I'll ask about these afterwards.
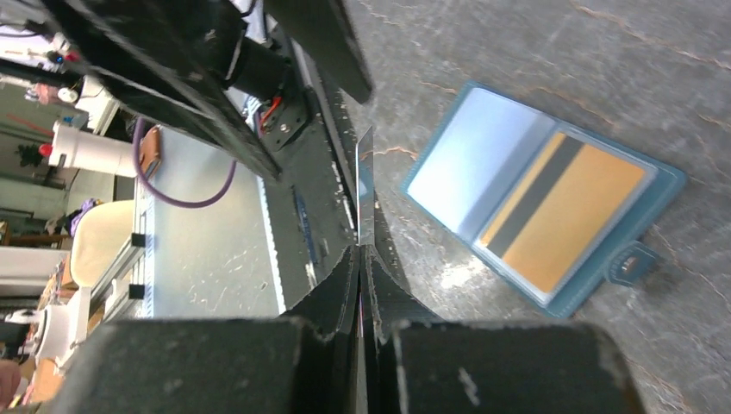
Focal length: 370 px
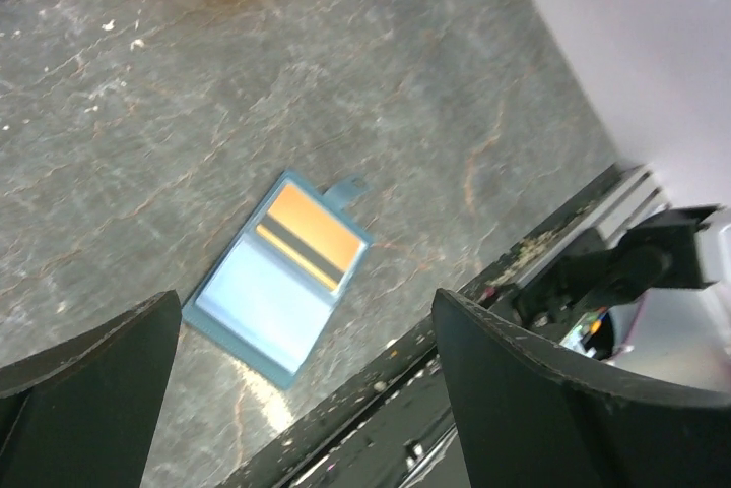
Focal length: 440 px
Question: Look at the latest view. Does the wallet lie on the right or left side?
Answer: Left.

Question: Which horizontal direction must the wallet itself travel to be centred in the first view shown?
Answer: Left.

